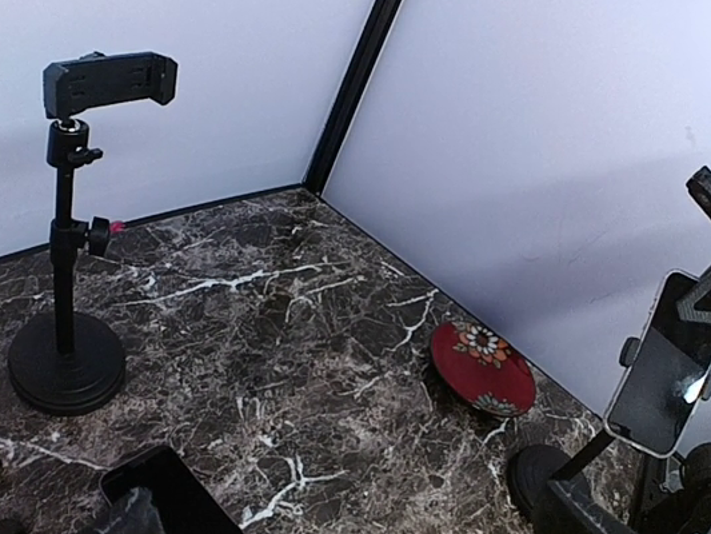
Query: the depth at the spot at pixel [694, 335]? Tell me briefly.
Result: The spot at pixel [694, 335] is at a depth of 311 millimetres.
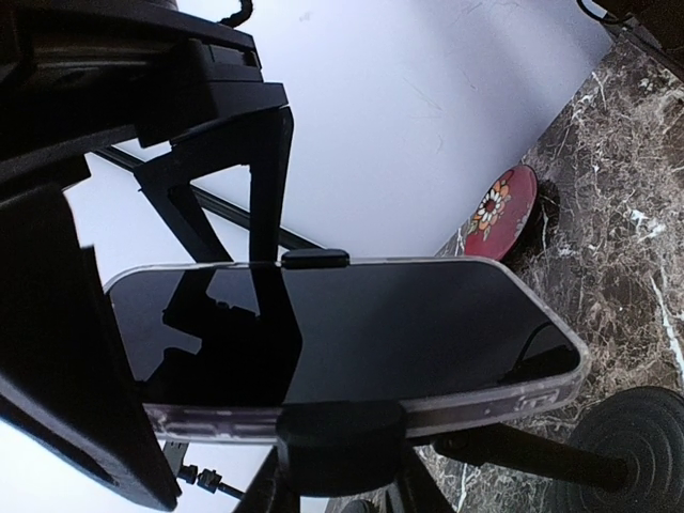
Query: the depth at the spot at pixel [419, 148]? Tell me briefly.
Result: The spot at pixel [419, 148] is at a depth of 608 millimetres.
